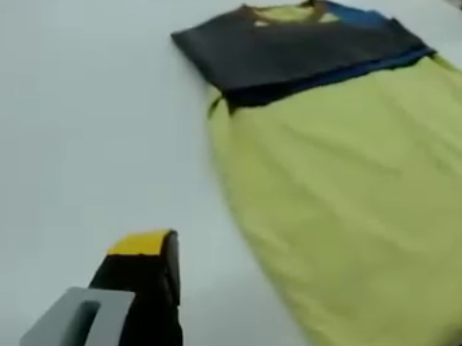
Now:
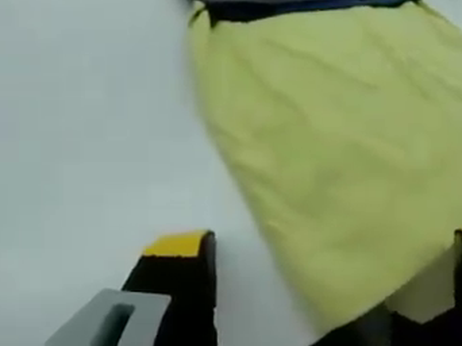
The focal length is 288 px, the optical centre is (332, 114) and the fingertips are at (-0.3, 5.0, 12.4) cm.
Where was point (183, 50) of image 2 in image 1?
[203, 144]
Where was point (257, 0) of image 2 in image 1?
[273, 80]
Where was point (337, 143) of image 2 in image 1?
[361, 241]
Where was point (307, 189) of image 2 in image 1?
[336, 289]
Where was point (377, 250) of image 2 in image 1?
[401, 335]
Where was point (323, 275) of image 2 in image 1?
out of view
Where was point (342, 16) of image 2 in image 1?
[359, 86]
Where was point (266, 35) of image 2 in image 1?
[286, 120]
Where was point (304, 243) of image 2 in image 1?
[337, 337]
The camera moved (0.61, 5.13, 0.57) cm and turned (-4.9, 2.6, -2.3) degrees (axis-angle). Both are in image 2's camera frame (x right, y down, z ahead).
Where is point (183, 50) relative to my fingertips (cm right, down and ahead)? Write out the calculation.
In image 1: (203, 144)
Lens distortion: too large to triangulate
Estimated depth: about 20.4 cm
Right of the camera: about -11.9 cm
Down from the camera: about -5.1 cm
From the fingertips = (right, down, depth) - fingertips = (-11.9, -5.1, 20.4) - (-0.3, 5.0, 12.4) = (-11.6, -10.1, 8.0) cm
Is that point where the fingertips would close? no
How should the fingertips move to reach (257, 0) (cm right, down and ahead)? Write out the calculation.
In image 1: (273, 80)
Lens distortion: too large to triangulate
Estimated depth: about 26.7 cm
Right of the camera: about -7.6 cm
Down from the camera: about -11.4 cm
From the fingertips = (right, down, depth) - fingertips = (-7.6, -11.4, 26.7) - (-0.3, 5.0, 12.4) = (-7.3, -16.4, 14.3) cm
Is that point where the fingertips would close? no
